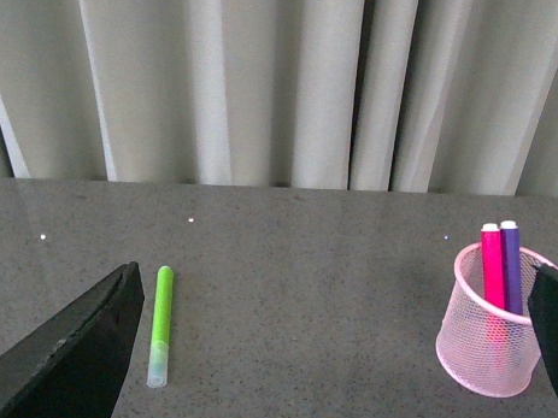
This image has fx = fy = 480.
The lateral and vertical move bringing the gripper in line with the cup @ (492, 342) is 14.8 centimetres to the right and 22.0 centimetres down.
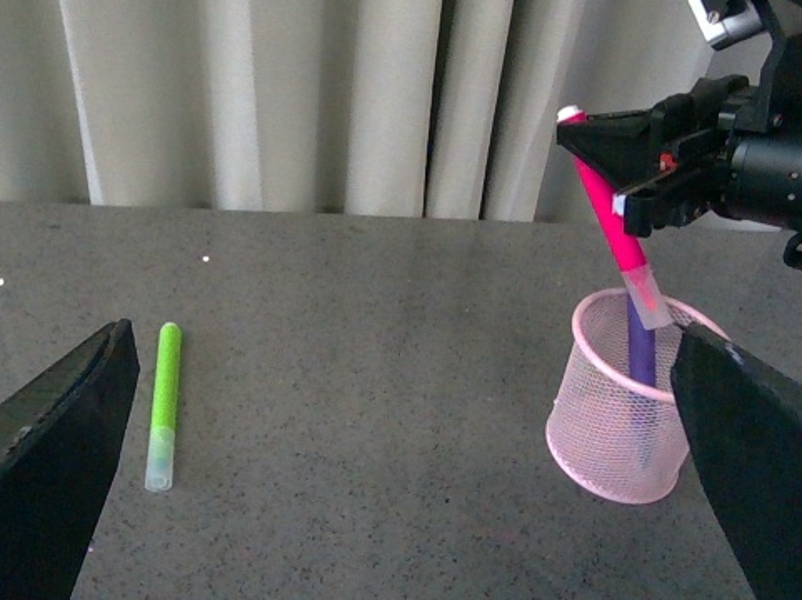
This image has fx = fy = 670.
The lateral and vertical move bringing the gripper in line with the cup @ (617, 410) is 14.4 centimetres to the right and 20.6 centimetres down.
